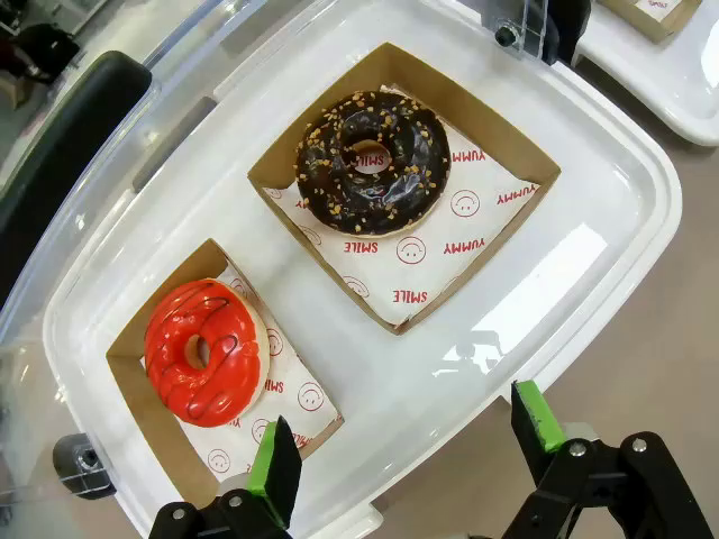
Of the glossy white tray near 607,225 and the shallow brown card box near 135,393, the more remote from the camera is the shallow brown card box.
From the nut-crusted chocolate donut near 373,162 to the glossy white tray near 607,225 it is 14.8 cm.
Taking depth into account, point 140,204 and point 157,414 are 16.4 cm apart.
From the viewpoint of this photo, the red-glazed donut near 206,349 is 24.5 cm away.
